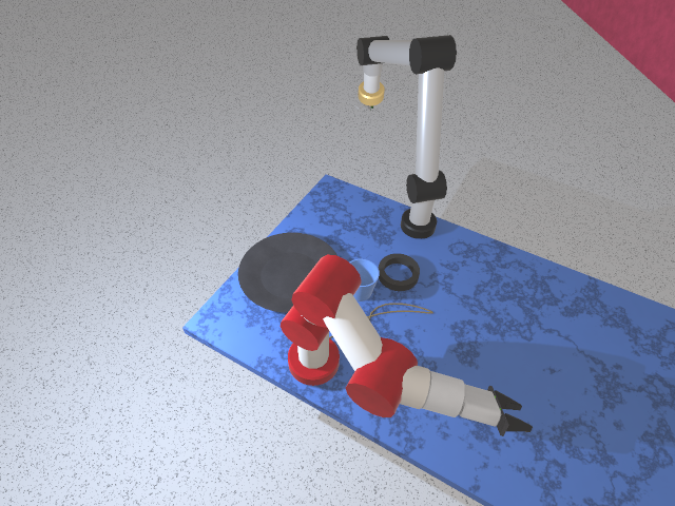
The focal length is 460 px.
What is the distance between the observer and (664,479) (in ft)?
2.92

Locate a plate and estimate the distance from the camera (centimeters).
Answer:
[280, 268], 120.7 centimeters

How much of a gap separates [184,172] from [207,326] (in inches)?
61.45

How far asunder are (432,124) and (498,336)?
522mm

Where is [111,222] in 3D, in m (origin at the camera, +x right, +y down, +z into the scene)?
(-1.068, -0.142, 2.190)

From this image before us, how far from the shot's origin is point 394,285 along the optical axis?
45.46 inches

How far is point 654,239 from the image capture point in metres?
2.19

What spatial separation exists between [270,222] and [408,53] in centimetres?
126.5

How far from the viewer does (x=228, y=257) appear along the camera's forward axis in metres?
2.06

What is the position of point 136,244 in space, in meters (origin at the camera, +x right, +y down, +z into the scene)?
(-0.912, -0.041, 2.106)

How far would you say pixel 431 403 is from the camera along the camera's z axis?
73.0 centimetres

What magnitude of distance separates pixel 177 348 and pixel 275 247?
77.6 centimetres

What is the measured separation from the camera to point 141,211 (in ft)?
7.37

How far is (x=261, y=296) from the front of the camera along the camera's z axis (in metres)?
1.14

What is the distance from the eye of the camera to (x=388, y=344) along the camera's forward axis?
2.462ft

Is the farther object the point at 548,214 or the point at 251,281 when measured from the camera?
the point at 548,214

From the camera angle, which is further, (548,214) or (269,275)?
(548,214)

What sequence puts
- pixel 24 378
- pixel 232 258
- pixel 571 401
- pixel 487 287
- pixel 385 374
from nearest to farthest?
1. pixel 385 374
2. pixel 571 401
3. pixel 487 287
4. pixel 24 378
5. pixel 232 258
